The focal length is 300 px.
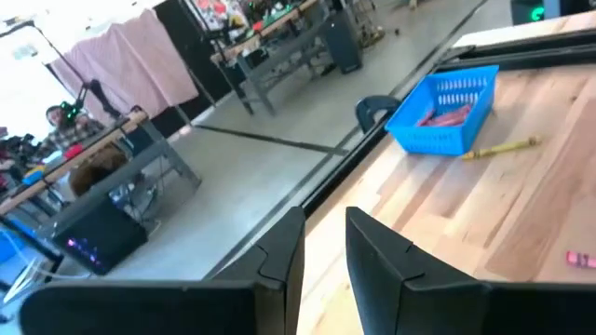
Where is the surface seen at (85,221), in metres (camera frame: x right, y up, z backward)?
(-1.703, -0.405, -2.367)

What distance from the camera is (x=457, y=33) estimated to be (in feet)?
9.54

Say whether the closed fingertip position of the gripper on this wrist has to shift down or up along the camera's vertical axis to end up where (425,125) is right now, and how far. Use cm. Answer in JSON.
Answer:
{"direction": "up", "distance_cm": 9.1}

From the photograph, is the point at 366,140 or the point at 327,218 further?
the point at 366,140

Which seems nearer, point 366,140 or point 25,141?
point 366,140

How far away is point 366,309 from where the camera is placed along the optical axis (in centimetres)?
8.0

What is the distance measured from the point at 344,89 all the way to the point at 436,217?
2.97 m

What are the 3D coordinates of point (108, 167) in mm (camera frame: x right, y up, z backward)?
(-1795, 19, -2805)

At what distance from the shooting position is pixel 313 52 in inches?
153.39

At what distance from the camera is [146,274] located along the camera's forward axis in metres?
2.20

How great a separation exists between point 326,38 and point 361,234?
3634mm

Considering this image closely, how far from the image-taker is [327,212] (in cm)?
44.6

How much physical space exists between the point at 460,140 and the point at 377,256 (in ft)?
1.20

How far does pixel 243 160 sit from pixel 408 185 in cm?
263.9

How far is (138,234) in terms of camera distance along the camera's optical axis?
2.60m

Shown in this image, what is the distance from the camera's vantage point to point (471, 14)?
310.7 cm

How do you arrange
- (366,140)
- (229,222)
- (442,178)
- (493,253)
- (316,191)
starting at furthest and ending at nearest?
(229,222)
(366,140)
(316,191)
(442,178)
(493,253)

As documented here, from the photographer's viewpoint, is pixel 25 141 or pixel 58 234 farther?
pixel 25 141

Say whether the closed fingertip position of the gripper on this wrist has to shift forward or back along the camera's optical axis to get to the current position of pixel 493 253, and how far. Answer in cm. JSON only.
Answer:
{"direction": "forward", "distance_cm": 17.7}

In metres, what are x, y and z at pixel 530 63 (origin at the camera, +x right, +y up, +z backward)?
(0.371, 0.171, -0.480)

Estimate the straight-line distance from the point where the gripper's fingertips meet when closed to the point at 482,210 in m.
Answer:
0.29

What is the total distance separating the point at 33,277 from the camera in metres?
2.67

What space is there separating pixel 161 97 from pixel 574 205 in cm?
464.6

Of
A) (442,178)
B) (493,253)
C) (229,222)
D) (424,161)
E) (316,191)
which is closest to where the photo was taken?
(493,253)

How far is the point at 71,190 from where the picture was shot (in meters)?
2.54

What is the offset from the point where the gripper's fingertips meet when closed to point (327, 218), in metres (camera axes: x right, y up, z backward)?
(0.029, -0.051, -0.327)

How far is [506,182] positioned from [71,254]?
2.92 metres
